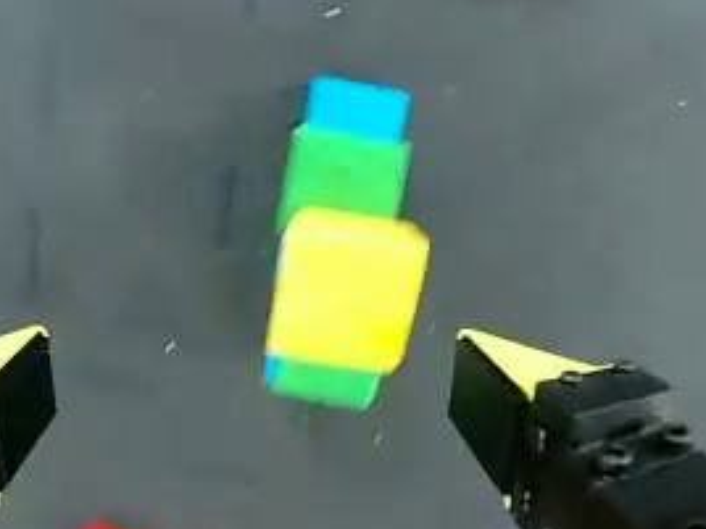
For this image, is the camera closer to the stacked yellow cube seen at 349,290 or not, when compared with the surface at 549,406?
No
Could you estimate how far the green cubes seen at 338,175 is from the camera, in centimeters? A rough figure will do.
15 cm
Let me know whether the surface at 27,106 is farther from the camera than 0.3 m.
No
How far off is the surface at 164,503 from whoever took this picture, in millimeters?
240 mm
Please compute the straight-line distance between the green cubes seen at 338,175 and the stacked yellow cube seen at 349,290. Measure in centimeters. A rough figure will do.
4 cm
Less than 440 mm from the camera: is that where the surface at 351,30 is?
Yes
